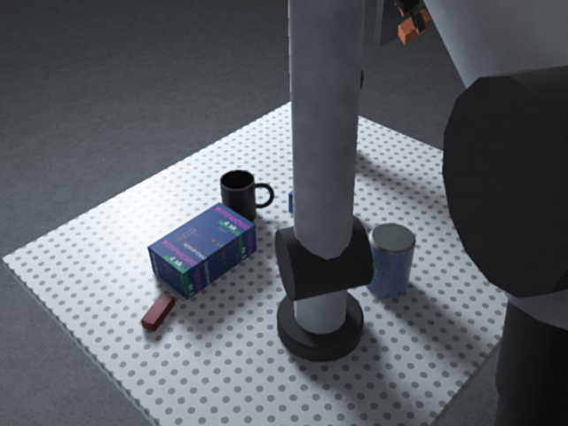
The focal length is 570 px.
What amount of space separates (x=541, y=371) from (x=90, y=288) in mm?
826

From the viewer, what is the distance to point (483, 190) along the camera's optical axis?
10.96 inches

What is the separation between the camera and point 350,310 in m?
0.891

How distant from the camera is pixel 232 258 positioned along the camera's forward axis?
0.999m

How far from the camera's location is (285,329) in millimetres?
863

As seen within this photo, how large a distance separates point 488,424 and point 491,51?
163.8 centimetres

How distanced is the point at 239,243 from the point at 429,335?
0.351m

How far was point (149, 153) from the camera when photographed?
9.236 ft

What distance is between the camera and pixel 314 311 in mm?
825

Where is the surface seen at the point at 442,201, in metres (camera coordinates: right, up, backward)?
(0.319, 0.022, -1.151)

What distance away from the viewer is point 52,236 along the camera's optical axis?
108.7 cm

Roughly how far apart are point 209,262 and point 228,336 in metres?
0.133

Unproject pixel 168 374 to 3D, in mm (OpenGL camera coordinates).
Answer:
(-174, -243, -844)

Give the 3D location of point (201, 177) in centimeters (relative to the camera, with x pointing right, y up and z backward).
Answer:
(-18.1, 7.6, -122.7)

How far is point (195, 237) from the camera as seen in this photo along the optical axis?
3.225 ft

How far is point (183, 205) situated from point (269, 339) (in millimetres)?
386

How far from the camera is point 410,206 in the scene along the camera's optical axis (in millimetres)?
1141
